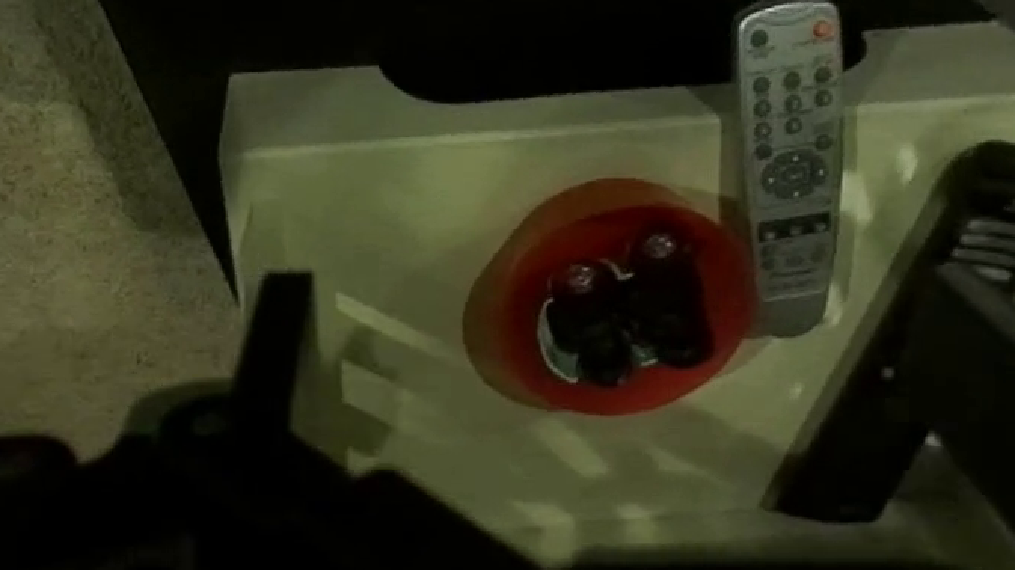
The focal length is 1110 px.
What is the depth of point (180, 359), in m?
1.188
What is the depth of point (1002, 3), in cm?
59.6
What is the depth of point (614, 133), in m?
0.512
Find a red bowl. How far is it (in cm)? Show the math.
Pixel: (718, 276)
Endpoints: (546, 406), (684, 199)
Span in the image = √((684 − 546)² + (406 − 199)²) = 249 px
Physical span ≈ 12.1 cm
Depth = focal length × physical span ÷ span in the image = 1110 × 12.1 ÷ 249 = 53.9 cm
